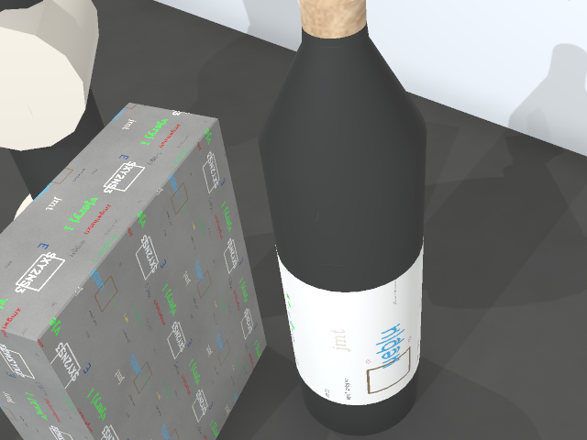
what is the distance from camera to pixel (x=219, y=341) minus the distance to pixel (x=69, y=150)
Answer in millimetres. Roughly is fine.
-92 mm

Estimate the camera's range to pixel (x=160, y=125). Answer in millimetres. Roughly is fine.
415 mm

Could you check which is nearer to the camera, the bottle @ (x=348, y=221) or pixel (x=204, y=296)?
the bottle @ (x=348, y=221)

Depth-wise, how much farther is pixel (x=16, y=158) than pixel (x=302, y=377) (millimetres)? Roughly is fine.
95 mm

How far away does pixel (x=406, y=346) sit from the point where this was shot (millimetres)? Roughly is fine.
449 mm

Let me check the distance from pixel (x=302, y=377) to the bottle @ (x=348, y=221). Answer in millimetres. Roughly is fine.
174 mm

